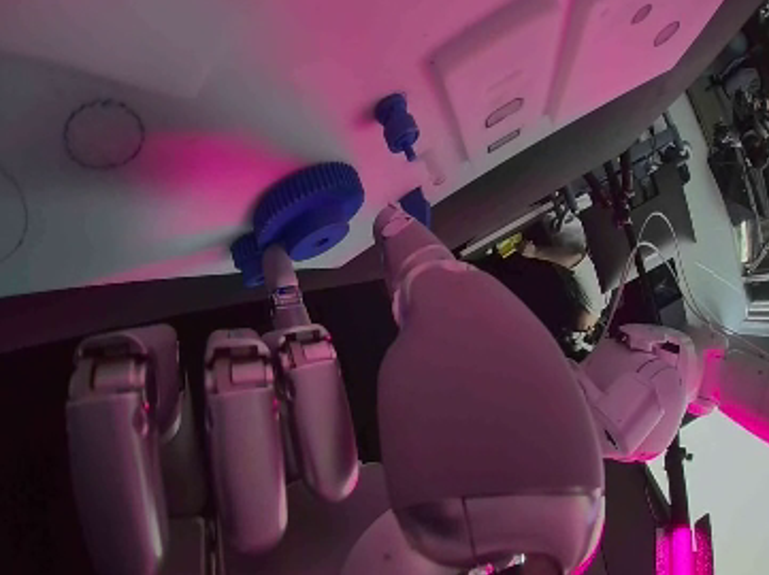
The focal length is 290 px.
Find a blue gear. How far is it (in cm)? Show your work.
Location: (307, 211)
Endpoints: (255, 239), (360, 187)
Size in the image = sqrt((360 - 255)**2 + (239 - 187)**2) = 117 px
Actual size ~ 5.6 cm
Distance = focal length * actual size / size in the image = 290 * 5.6 / 117 = 13.9 cm
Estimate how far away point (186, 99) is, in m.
0.06
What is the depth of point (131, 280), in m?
0.13
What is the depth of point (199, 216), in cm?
11.3
